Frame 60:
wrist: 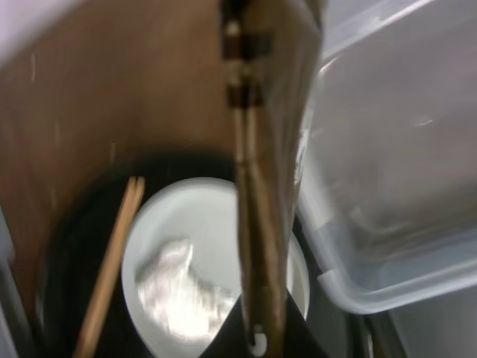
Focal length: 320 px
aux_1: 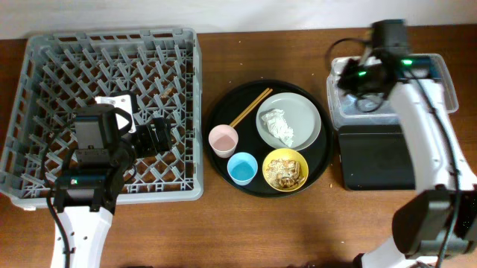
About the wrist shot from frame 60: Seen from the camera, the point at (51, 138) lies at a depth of 365 mm.
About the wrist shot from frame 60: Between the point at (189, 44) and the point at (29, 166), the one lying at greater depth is the point at (29, 166).
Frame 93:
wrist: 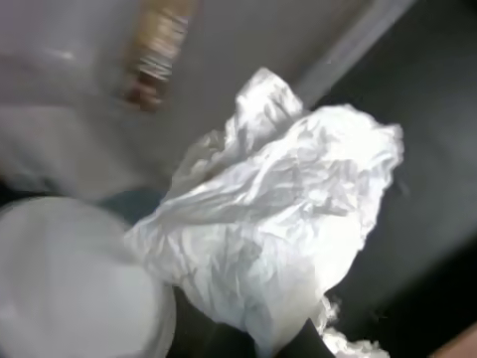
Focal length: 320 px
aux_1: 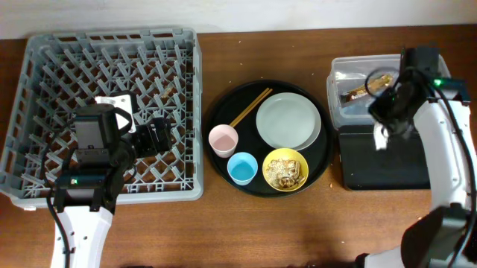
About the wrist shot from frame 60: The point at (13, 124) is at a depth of 384 mm.
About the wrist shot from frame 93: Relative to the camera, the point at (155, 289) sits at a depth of 295 mm.
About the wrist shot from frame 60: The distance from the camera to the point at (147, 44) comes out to 319 mm.
